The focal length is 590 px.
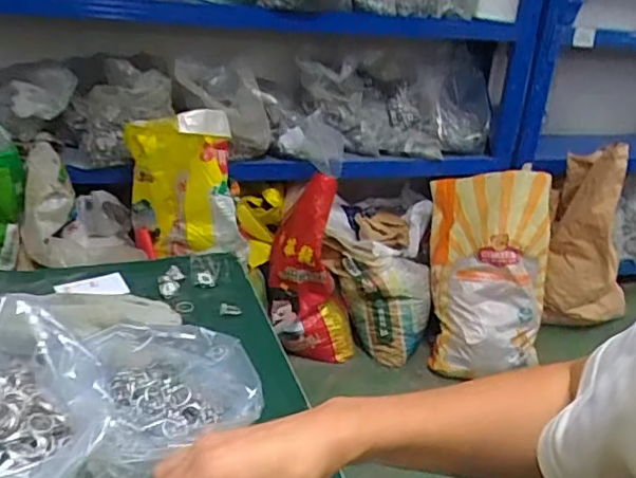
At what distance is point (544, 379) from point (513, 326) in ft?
4.807

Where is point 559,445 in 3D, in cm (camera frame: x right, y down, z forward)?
(13.5, 11.5, 33.1)

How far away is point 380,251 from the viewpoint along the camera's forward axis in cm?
189.0

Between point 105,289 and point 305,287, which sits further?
point 305,287

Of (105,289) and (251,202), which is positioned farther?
(251,202)

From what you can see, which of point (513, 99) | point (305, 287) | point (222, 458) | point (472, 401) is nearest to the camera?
point (222, 458)

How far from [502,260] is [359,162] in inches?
21.28

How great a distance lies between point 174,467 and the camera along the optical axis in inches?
14.62

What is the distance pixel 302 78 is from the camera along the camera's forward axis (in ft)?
6.240

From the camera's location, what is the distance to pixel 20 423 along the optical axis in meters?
0.376

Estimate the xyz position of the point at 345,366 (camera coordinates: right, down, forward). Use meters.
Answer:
(0.091, 0.416, 1.938)

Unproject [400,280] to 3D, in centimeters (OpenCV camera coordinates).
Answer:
(26.5, 13.3, 189.4)

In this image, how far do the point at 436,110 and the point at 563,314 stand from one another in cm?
85.8

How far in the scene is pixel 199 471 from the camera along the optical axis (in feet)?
1.142

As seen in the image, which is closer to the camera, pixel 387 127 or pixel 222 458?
pixel 222 458

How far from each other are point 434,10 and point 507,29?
0.284 m

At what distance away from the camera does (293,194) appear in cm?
202.3

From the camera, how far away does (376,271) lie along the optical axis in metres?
1.866

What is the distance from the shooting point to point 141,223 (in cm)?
170.3

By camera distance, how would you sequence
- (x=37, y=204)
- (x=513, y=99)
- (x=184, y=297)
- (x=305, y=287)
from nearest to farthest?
(x=184, y=297) < (x=37, y=204) < (x=305, y=287) < (x=513, y=99)

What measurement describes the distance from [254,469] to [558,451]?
6.84 inches

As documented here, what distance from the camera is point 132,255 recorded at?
1674mm

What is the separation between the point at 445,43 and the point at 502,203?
62.5cm
